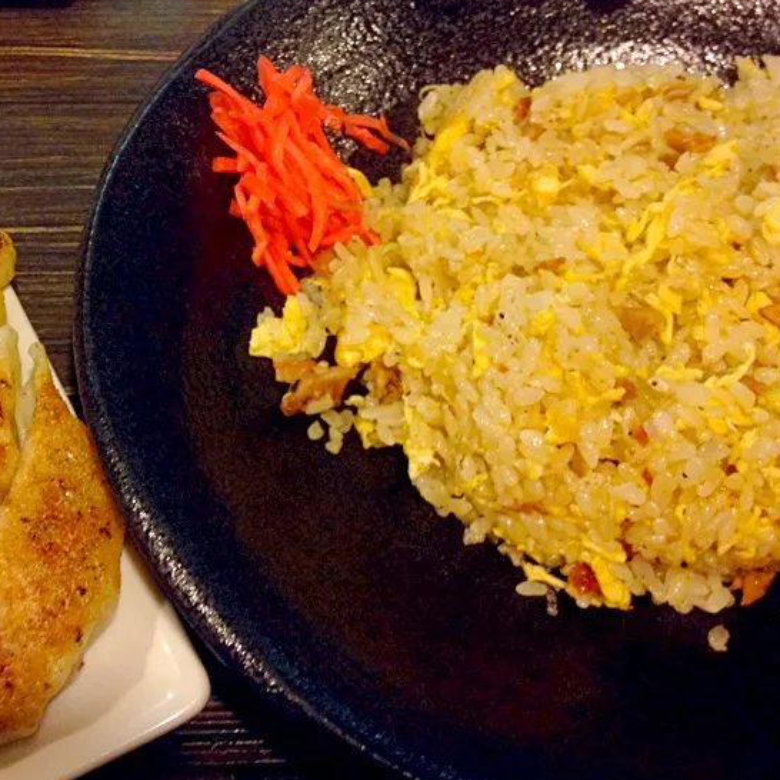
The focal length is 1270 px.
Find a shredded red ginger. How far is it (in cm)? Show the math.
Pixel: (292, 169)
Opposite edges: (263, 57), (312, 266)
Size in the image = sqrt((312 - 263)^2 + (266 - 57)^2) = 215 px
Real size: about 5.4 cm
Distance from the camera = focal length * real size / size in the image = 1270 * 5.4 / 215 = 31.9 cm
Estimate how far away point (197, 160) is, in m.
0.313
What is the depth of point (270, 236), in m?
0.318
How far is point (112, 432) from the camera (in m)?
0.268
